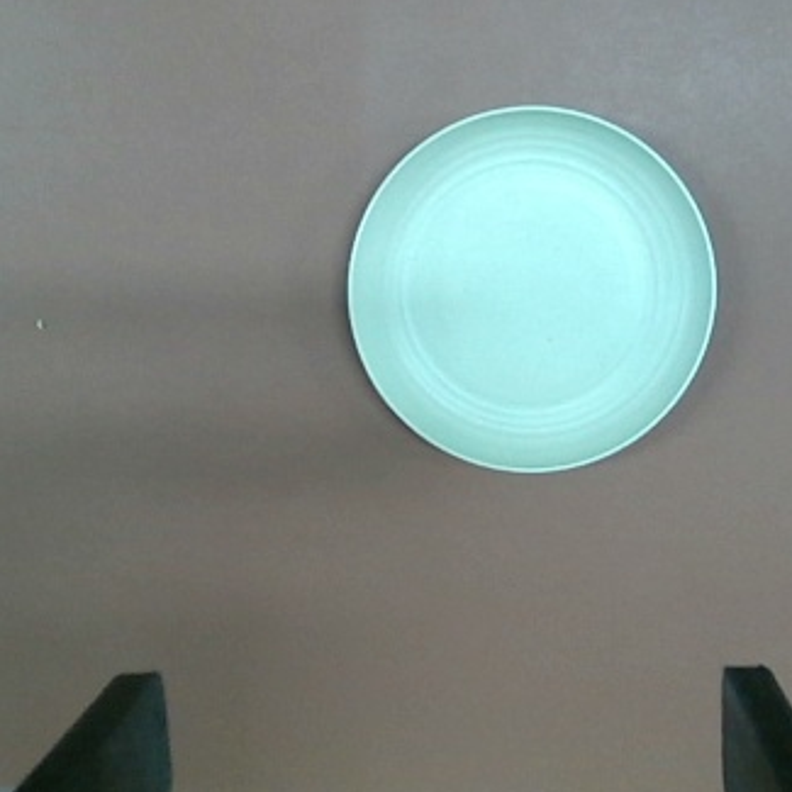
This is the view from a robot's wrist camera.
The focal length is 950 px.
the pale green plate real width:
224 mm.
